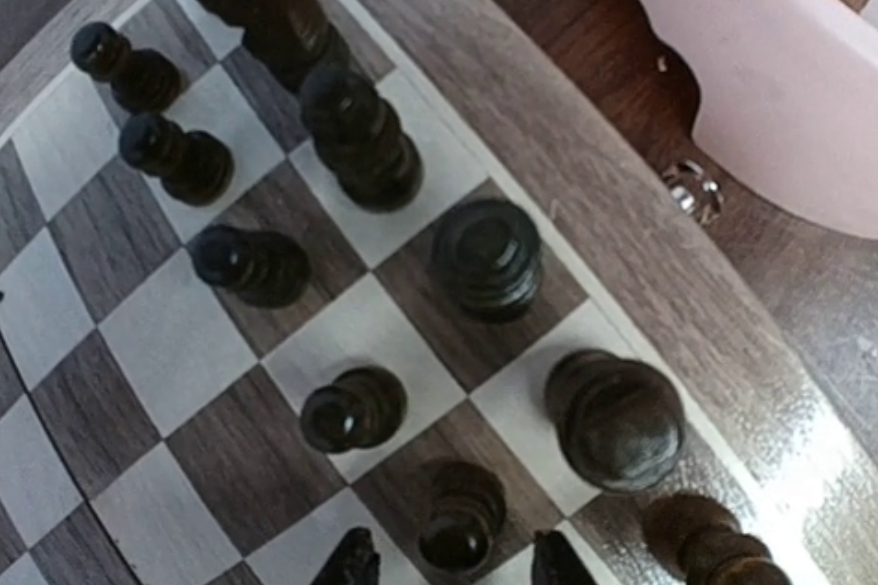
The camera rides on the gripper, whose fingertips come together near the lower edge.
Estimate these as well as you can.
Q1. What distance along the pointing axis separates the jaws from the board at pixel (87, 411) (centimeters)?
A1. 3.1

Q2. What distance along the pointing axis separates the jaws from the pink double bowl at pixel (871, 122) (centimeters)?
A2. 3.6

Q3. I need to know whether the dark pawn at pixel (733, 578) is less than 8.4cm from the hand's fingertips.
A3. Yep.

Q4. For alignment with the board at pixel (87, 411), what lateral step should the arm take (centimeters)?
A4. 8.4 to the left

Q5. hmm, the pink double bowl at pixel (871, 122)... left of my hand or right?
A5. right

